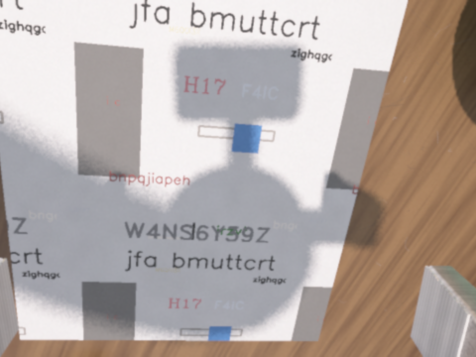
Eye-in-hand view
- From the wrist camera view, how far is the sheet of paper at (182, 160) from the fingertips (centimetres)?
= 14.0
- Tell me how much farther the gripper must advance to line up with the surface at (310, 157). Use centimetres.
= 14.6
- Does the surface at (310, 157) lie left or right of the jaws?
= right
